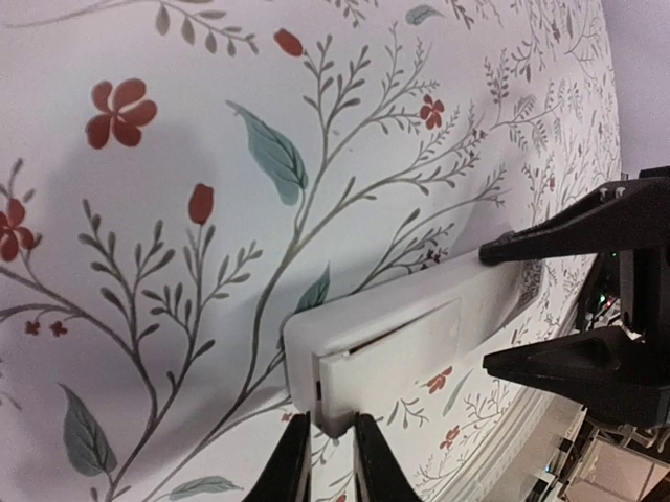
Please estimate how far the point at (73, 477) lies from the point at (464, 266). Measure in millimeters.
Estimated: 150 millimeters.
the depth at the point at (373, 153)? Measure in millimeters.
110 millimeters.
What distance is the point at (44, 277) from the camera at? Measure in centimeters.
Estimated at 6.1 centimeters.
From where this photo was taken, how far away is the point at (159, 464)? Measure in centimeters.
Maybe 8.4 centimeters.
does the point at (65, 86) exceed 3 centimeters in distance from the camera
yes
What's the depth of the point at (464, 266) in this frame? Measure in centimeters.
That's 12.9 centimeters.
